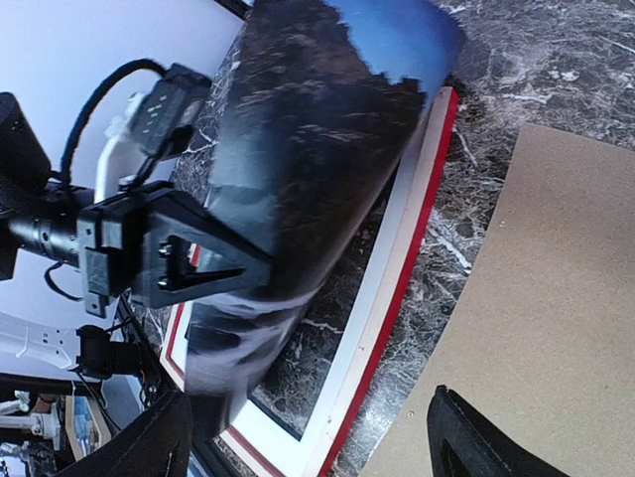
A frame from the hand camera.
Before grasping the brown backing board located at (537, 345), should you move the gripper right?

Yes

How far does the hand have to reach forward to get level with the brown backing board located at (537, 345) in cm? Digits only.

8.3

